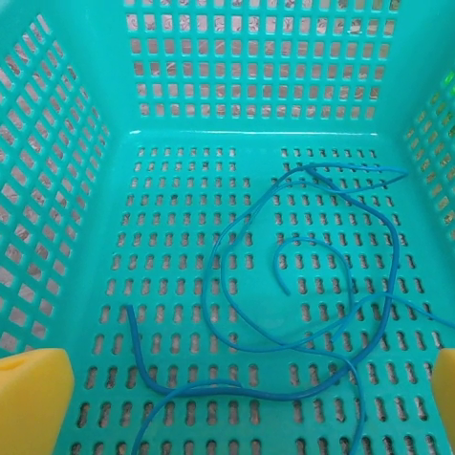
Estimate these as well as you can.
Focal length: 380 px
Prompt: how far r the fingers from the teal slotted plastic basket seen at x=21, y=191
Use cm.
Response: 13.3 cm.

